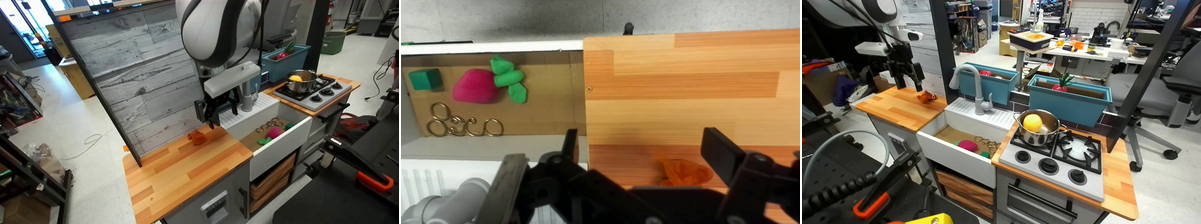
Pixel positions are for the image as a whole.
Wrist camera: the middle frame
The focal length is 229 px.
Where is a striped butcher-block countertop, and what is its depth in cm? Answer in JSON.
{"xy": [681, 118], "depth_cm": 29.8}
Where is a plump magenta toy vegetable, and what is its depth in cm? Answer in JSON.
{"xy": [475, 86], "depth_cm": 37.5}
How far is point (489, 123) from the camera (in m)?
0.42
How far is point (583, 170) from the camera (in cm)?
10.7
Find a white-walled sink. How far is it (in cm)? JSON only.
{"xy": [541, 46], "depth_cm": 29.5}
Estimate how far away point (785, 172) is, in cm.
11.3
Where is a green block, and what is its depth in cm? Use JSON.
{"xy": [425, 79], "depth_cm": 36.5}
